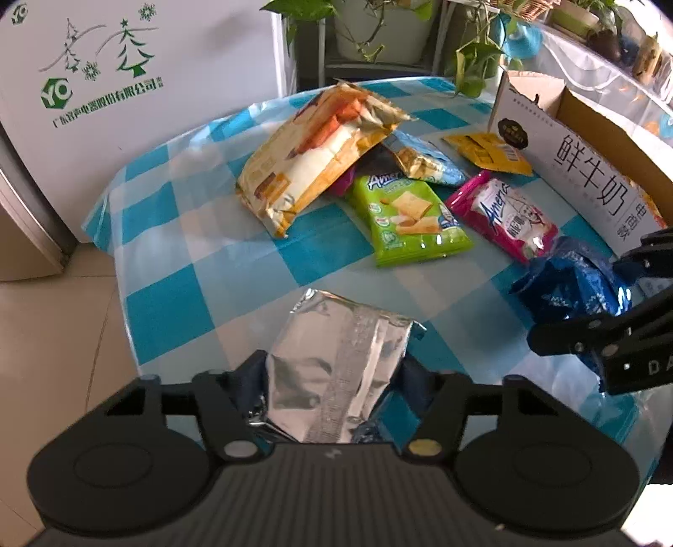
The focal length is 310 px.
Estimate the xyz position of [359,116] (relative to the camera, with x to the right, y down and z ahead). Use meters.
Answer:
(0.016, -0.102, 0.173)

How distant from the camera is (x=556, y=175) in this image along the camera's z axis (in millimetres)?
244

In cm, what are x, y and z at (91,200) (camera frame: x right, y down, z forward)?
(-46.2, -15.7, 45.1)

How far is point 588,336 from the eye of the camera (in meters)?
0.10

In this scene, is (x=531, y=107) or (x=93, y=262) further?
(x=93, y=262)

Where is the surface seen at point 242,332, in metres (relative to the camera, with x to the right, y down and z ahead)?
(-0.052, 0.028, 0.174)

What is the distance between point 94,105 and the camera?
29.7 cm

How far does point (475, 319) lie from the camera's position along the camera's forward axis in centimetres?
18.0

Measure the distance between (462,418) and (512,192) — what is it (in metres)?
0.22

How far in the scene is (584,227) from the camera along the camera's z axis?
23.0 centimetres

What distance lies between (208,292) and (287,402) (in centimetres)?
9.9

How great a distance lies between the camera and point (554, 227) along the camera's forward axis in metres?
0.22

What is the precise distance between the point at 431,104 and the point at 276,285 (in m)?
0.34

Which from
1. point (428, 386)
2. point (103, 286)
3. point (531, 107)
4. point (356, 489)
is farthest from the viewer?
point (103, 286)

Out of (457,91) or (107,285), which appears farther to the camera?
(107,285)

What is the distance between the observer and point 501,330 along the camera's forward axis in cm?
17.6

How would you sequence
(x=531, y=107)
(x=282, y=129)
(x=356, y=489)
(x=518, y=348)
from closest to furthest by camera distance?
(x=356, y=489) → (x=518, y=348) → (x=282, y=129) → (x=531, y=107)

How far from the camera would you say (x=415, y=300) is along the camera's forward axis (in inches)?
7.33

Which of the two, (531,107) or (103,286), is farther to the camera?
(103,286)

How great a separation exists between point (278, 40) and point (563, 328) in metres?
0.40

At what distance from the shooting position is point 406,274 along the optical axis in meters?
0.20

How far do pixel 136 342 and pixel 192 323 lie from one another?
4.2cm

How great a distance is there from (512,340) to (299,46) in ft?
2.11
